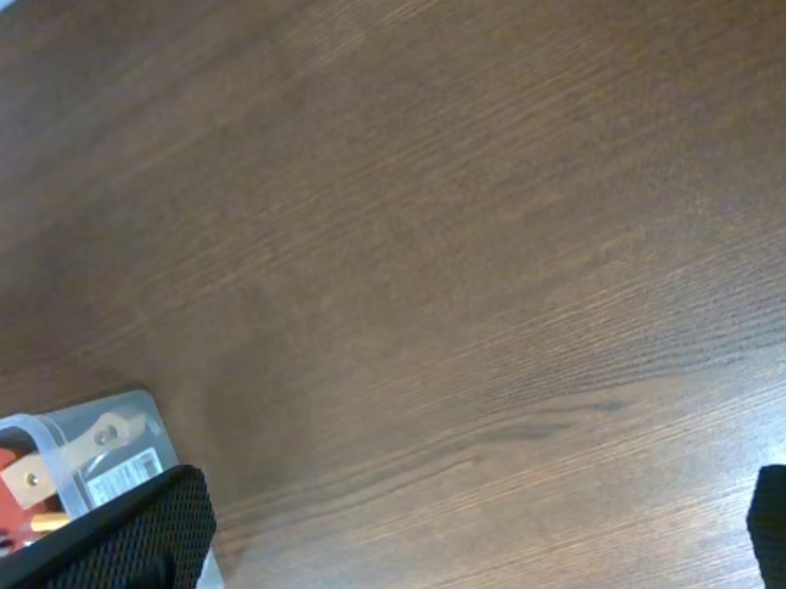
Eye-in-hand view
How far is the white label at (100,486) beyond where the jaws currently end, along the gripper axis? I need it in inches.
Counting only the direction the gripper points, the white label at (100,486) is ahead of the jaw tips by 7.1 in.
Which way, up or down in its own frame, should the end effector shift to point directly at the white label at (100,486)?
In the tool frame, the vertical direction toward the white label at (100,486) is down.
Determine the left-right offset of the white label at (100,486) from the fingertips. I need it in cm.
Measured left/right from the fingertips, the white label at (100,486) sits 22.3 cm left.
